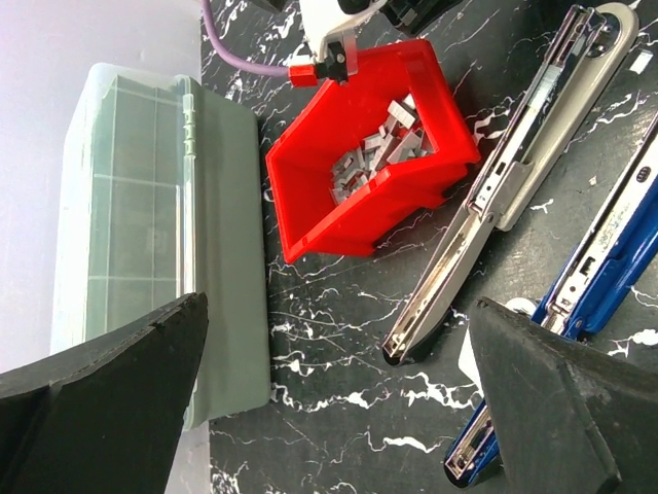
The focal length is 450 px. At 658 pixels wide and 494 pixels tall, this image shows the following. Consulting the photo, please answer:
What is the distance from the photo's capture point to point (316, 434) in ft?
1.540

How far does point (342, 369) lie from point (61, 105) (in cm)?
59.0

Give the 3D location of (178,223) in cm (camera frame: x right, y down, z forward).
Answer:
(-17.0, -2.6, 50.8)

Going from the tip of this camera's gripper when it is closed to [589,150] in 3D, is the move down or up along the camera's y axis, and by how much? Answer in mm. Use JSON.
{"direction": "up", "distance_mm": 80}

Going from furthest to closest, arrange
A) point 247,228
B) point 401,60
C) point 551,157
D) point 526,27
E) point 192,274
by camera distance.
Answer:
point 247,228
point 192,274
point 401,60
point 526,27
point 551,157

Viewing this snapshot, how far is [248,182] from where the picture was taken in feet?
1.924

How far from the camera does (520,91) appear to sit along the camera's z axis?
0.315 m

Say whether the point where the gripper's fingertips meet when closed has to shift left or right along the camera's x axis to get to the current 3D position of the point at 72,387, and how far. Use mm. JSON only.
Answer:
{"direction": "left", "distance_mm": 47}

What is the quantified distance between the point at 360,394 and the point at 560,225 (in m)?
0.239

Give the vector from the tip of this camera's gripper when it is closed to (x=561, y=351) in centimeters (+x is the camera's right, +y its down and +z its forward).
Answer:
(4.7, 0.3, -5.6)

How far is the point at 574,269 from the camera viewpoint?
0.251m

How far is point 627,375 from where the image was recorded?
8.1 centimetres

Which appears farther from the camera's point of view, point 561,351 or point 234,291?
point 234,291

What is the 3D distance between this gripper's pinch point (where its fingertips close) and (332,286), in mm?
320

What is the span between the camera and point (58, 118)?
676mm

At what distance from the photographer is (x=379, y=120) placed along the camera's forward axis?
41.7 centimetres

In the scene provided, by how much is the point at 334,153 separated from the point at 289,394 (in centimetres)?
27.7

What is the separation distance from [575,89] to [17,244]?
2.178ft

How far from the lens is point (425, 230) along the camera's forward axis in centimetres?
37.6

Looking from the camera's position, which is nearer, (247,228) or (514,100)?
(514,100)

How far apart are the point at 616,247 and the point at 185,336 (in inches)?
8.87

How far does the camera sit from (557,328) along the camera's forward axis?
0.256 m

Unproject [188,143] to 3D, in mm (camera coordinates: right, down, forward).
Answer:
(-164, -121, 525)

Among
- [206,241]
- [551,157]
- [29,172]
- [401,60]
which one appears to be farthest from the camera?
[29,172]

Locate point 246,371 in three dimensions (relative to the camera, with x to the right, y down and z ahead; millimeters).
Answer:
(-96, 144, 517)

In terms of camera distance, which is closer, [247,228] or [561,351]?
[561,351]

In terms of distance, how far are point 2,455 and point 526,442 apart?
0.101m
